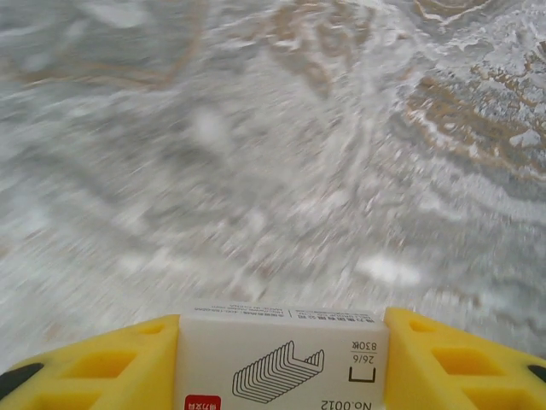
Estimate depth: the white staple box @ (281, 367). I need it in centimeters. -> 7.7 cm
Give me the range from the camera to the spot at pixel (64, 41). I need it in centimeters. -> 15.3 cm
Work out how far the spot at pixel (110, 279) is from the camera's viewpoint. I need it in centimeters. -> 15.7 cm
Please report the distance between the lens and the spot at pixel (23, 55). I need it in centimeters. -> 15.2 cm
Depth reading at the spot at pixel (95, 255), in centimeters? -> 15.6 cm
